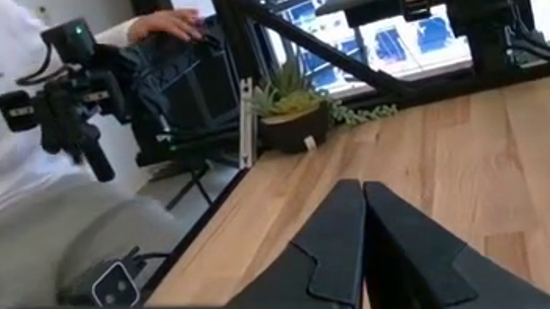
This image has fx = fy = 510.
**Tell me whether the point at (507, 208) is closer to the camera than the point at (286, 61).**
Yes

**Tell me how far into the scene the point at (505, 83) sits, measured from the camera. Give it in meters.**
Around 0.696 m

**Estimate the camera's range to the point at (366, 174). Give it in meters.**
Around 0.598 m

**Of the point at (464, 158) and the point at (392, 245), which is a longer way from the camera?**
The point at (464, 158)

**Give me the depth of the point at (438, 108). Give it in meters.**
Around 0.709 m

